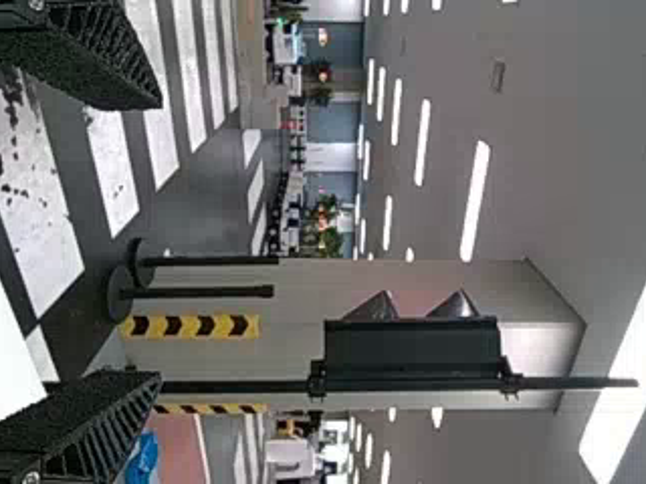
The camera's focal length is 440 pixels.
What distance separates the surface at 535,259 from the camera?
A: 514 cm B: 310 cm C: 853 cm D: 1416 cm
B
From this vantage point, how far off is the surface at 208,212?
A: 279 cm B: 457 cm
B
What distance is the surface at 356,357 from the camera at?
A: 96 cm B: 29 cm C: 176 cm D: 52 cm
C
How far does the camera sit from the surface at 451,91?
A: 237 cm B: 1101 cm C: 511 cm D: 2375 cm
C
